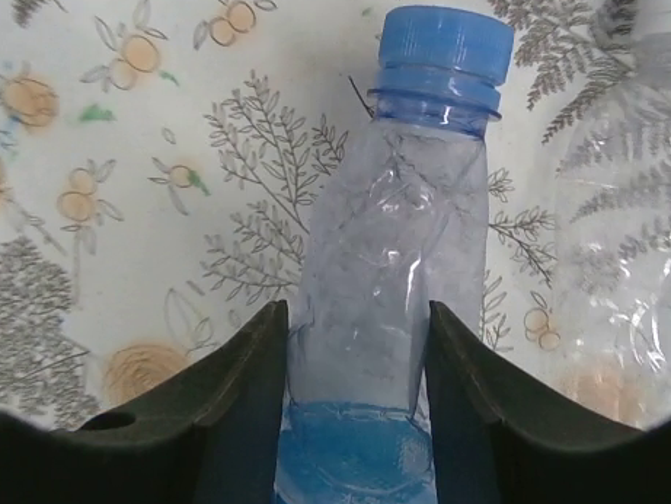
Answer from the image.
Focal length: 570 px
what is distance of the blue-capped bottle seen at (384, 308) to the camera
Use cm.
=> About 12.6 cm
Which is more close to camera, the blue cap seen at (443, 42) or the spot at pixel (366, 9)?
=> The blue cap seen at (443, 42)
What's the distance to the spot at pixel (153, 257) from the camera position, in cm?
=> About 21.6 cm
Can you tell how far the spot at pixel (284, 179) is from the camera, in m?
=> About 0.203 m
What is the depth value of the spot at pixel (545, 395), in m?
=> About 0.084 m
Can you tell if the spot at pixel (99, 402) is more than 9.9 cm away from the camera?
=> Yes
